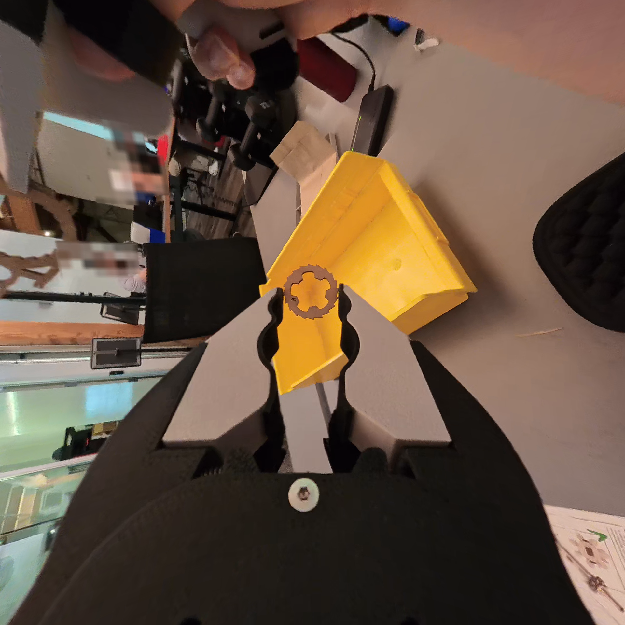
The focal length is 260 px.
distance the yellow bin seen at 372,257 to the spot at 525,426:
0.27 meters.
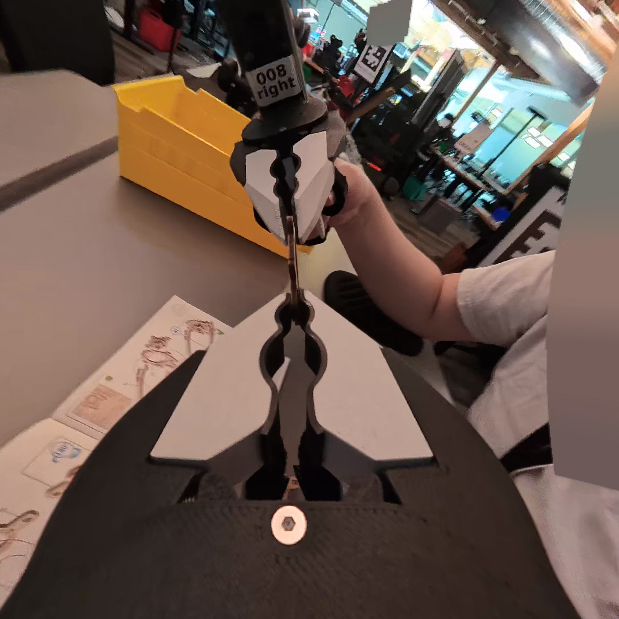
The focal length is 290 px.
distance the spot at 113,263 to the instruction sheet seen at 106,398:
0.15 meters.
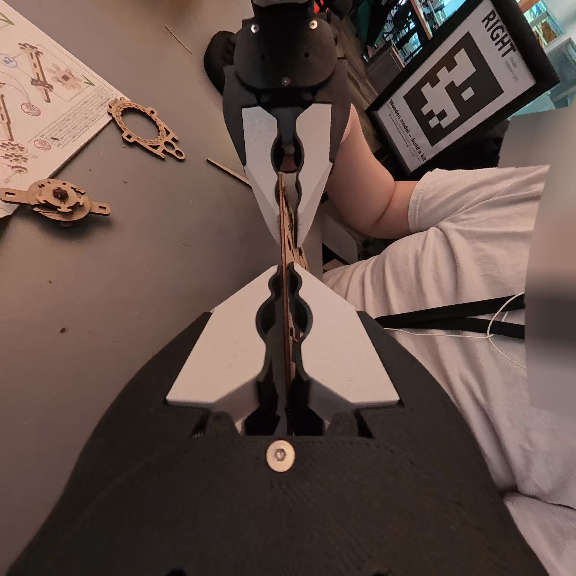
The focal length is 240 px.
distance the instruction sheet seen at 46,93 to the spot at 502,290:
0.45 meters.
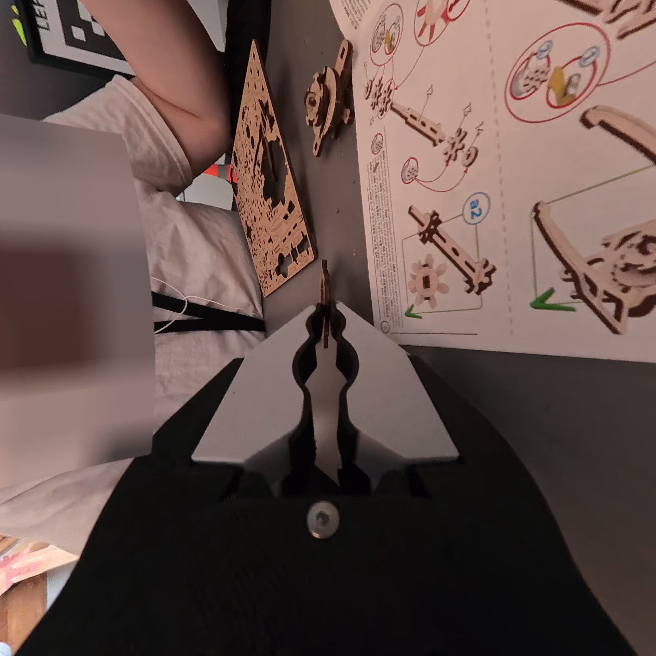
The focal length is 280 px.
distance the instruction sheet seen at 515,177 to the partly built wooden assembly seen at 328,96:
0.12 meters.
